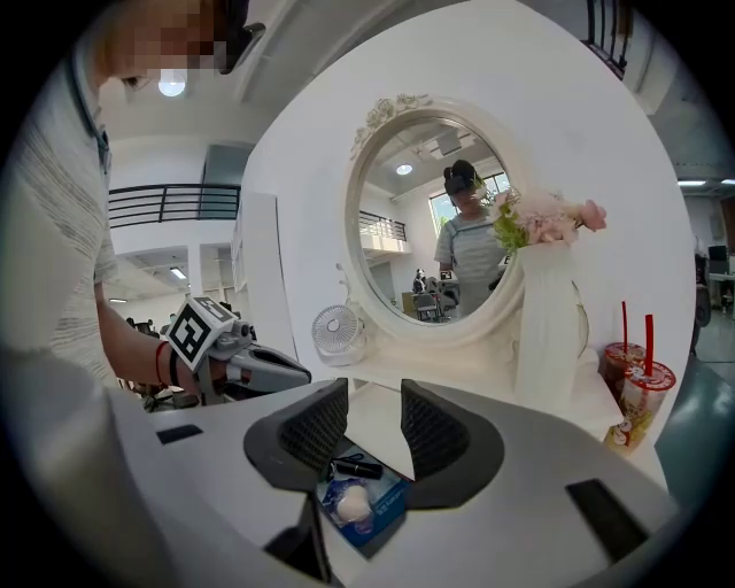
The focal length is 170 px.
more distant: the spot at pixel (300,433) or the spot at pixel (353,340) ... The spot at pixel (353,340).
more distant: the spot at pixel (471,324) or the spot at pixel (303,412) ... The spot at pixel (471,324).
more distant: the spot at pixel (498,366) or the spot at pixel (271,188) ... The spot at pixel (271,188).
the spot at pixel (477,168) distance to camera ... 303 mm.
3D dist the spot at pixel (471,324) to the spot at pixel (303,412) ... 353 mm.
